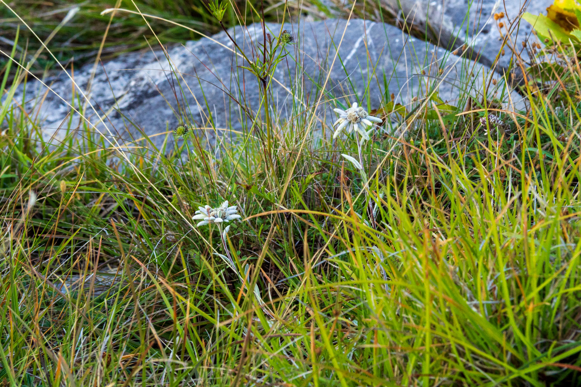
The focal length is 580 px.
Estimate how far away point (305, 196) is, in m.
0.66
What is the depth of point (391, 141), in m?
0.67
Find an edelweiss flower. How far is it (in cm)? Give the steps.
Position in the image: (354, 121)
Edge pixels: (335, 121), (381, 121)
Size in the image = 381 - 335 = 46 px
Real size: about 4.4 cm
Distance from the camera = focal length * real size / size in the image = 580 * 4.4 / 46 = 55.5 cm
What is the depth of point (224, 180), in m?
0.69
